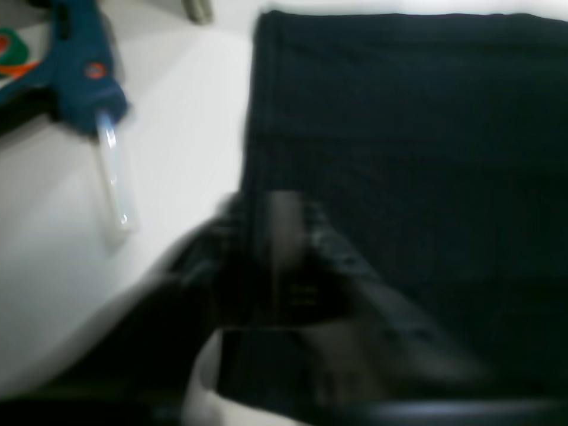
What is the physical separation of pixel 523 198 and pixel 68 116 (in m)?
0.36

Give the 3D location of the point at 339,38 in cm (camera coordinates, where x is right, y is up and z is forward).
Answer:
(5.0, 15.9, 29.8)

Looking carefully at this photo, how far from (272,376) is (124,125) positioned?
0.785 feet

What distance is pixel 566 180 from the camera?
230 millimetres

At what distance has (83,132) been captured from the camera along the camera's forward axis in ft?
0.92

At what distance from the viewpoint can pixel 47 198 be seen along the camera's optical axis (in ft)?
0.84

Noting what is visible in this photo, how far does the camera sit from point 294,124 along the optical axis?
26.4 centimetres

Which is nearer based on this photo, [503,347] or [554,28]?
[503,347]

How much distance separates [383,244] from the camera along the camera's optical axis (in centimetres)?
22.2

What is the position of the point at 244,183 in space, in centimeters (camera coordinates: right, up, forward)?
(-3.1, 2.3, 24.4)

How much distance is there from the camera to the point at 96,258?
230mm

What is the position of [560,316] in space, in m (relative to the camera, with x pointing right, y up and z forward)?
(0.165, -0.062, 0.201)

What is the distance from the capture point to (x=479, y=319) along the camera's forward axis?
0.666 ft

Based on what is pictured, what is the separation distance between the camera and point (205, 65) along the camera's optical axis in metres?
0.30

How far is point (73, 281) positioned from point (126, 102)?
0.16 meters

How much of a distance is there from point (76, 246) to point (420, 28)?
34.2cm

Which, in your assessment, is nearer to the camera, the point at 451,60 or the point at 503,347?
the point at 503,347

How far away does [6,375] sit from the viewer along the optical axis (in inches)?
7.94

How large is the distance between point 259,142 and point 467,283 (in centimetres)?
17.6

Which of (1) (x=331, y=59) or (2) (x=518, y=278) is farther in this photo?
(1) (x=331, y=59)

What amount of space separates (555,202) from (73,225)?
34.9 centimetres
